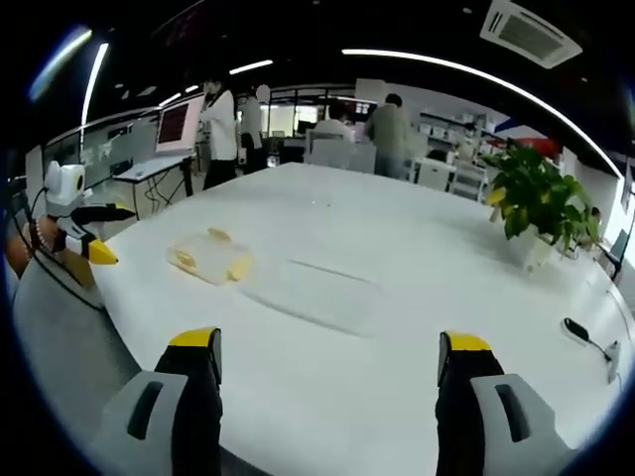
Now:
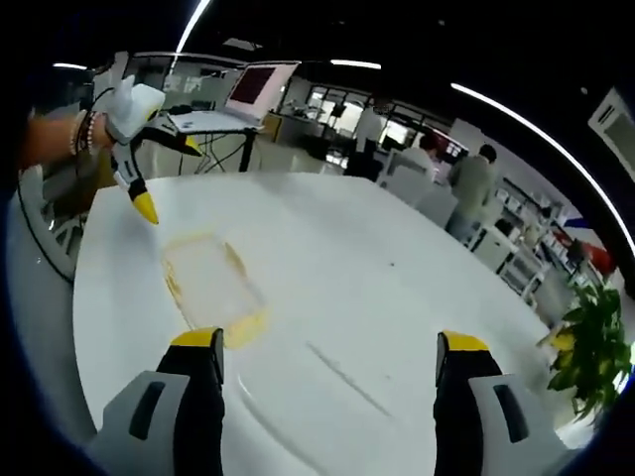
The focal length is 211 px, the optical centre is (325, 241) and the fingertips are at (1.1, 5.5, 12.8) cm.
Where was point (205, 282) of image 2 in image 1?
[206, 255]
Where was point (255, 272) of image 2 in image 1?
[236, 239]
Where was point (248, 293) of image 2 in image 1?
[237, 251]
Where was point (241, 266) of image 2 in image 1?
[226, 237]
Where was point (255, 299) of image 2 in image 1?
[243, 251]
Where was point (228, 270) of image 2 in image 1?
[218, 244]
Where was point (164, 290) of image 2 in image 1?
[178, 272]
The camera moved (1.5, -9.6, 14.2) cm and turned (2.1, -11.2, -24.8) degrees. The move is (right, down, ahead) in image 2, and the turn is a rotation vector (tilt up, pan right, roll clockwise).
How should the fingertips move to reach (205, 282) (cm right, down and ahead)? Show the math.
Match in image 1: (206, 255)
Lens distortion: too large to triangulate
Depth ~ 25.2 cm
Right of the camera ~ -16.5 cm
Down from the camera ~ 5.7 cm
Offset = (right, down, depth) - fingertips = (-16.5, 5.7, 25.2) - (1.1, 5.5, 12.8) = (-17.6, 0.2, 12.4) cm
Is that point where the fingertips would close? no
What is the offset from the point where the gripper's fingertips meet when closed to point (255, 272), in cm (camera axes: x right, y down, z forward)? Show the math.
Match in image 1: (236, 239)
Lens distortion: too large to triangulate
Depth ~ 30.5 cm
Right of the camera ~ -10.7 cm
Down from the camera ~ 4.7 cm
Offset = (right, down, depth) - fingertips = (-10.7, 4.7, 30.5) - (1.1, 5.5, 12.8) = (-11.8, -0.8, 17.7) cm
Is that point where the fingertips would close? no
